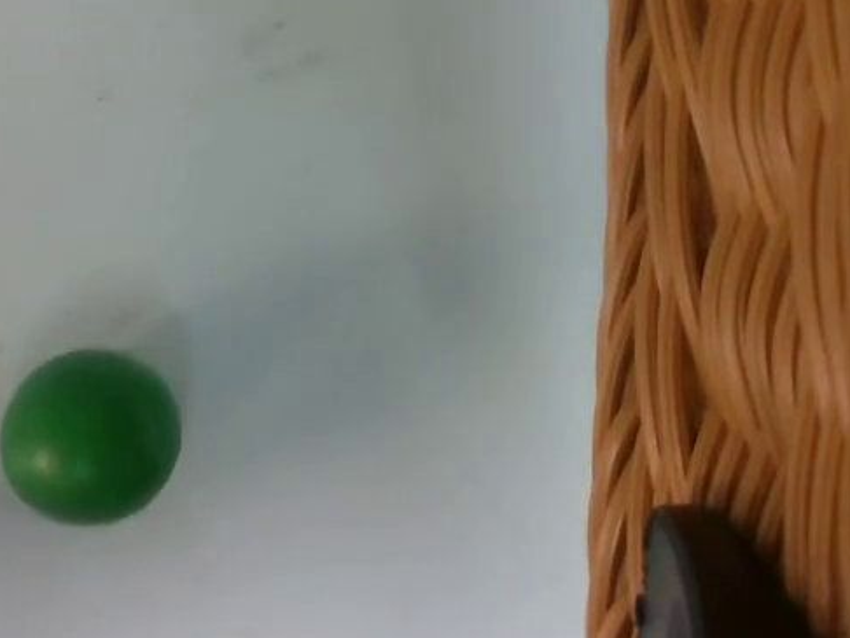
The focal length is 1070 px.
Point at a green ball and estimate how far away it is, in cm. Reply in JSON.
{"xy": [93, 436], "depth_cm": 25.1}
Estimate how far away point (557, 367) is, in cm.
35.2
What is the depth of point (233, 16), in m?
0.31
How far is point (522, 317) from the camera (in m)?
0.35
